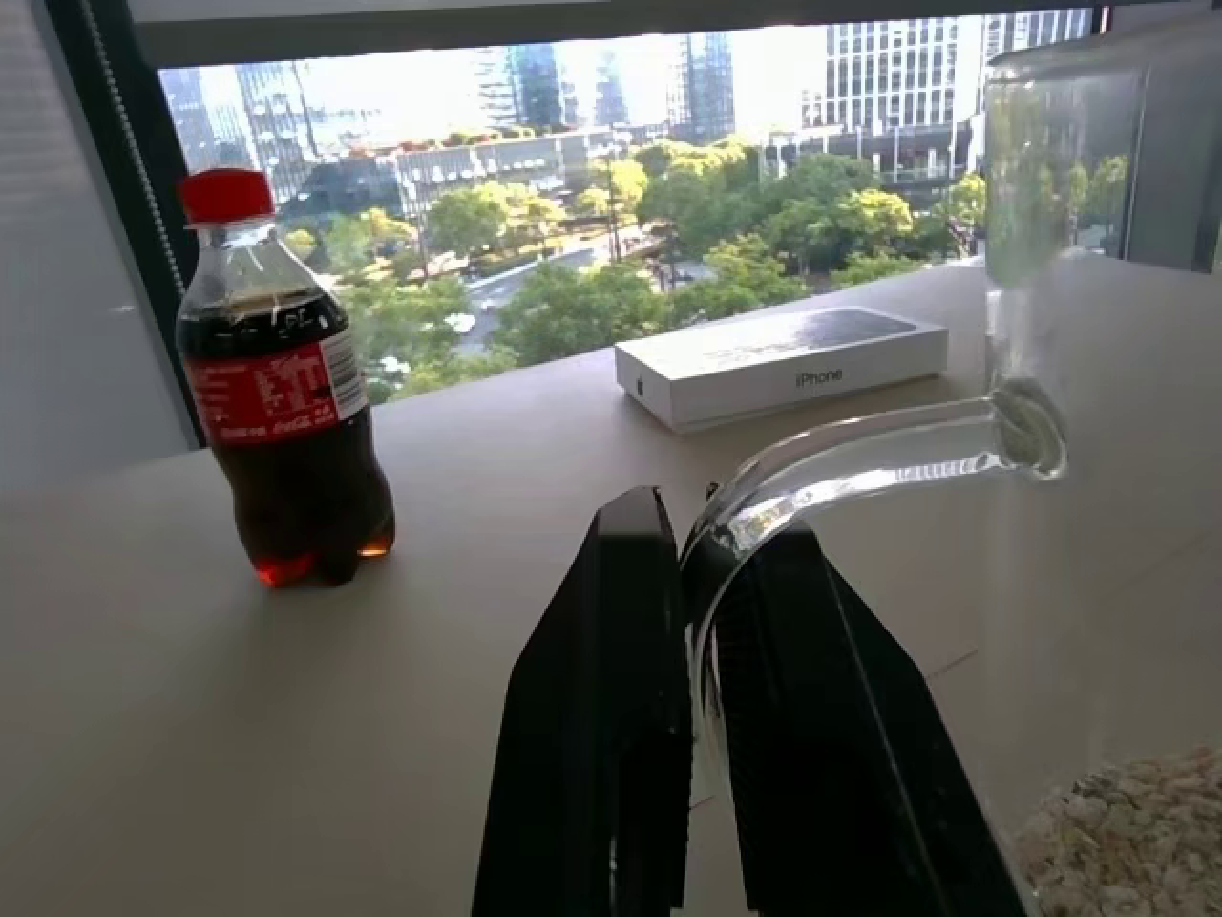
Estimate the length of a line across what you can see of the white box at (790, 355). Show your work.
Real span ≈ 17.8 cm
Endpoints: (628, 393), (928, 324)
Apparent span = √((928 - 628)² + (393 - 324)²) = 308 px
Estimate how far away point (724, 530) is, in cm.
8.1
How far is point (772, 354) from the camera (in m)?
0.42
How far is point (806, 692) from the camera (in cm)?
6.3
